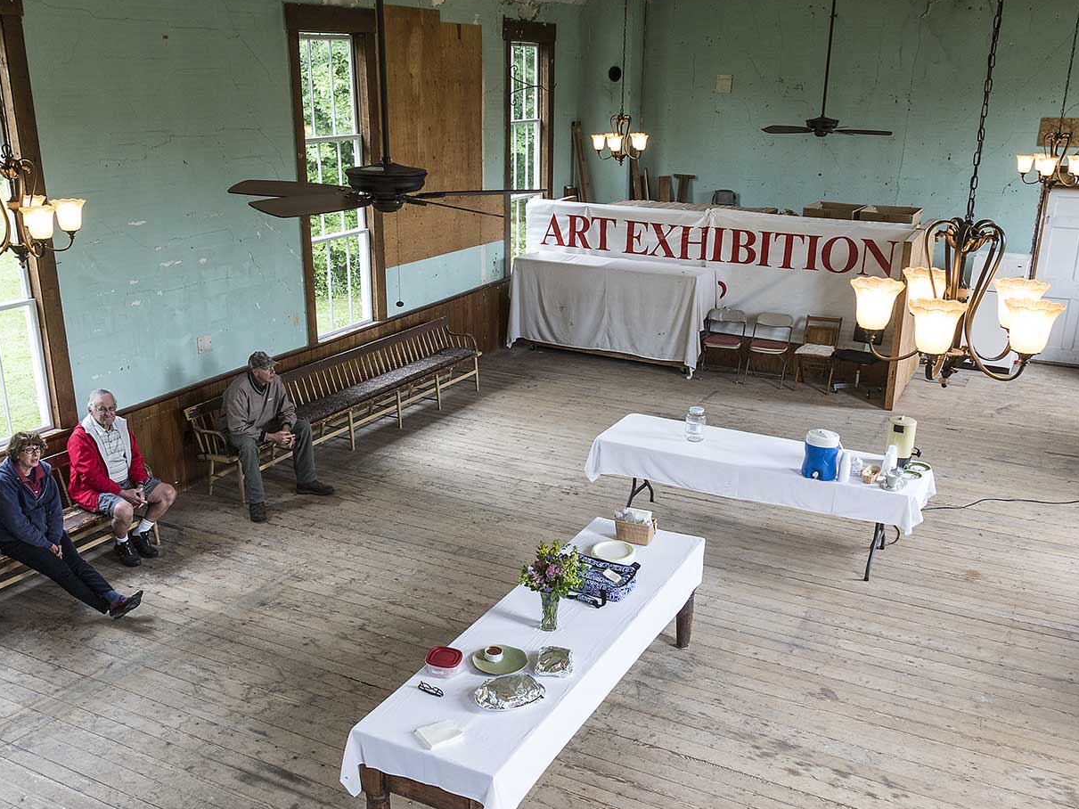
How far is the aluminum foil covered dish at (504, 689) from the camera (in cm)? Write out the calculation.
Edges: (473, 700), (543, 686)
True size ~ 29.4 cm
Size in pixels = sqrt((543 - 473)**2 + (700 - 686)**2) = 71 px
Focal length ~ 990 px
Distance = focal length * true size / size in pixels = 990 * 29.4 / 71 = 409.9 cm
